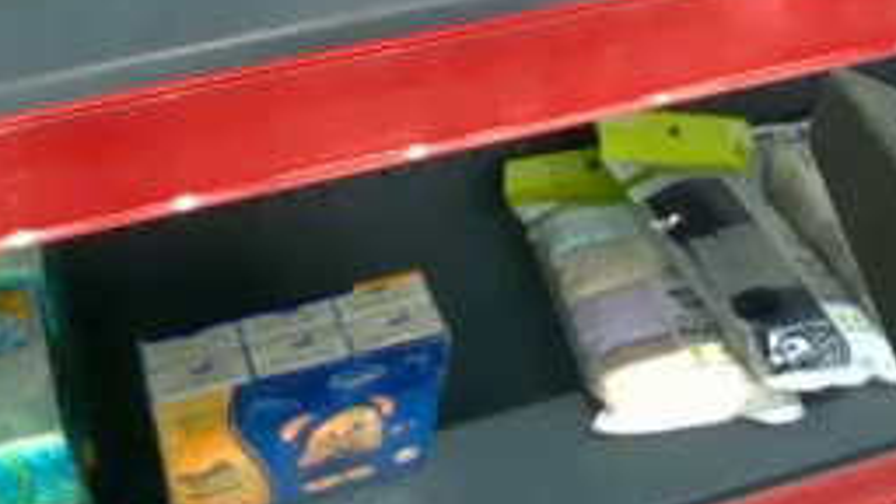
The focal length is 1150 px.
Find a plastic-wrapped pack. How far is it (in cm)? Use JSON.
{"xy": [666, 376], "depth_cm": 71.8}
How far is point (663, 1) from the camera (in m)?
0.368
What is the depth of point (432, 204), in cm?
85.8
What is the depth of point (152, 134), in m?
0.340
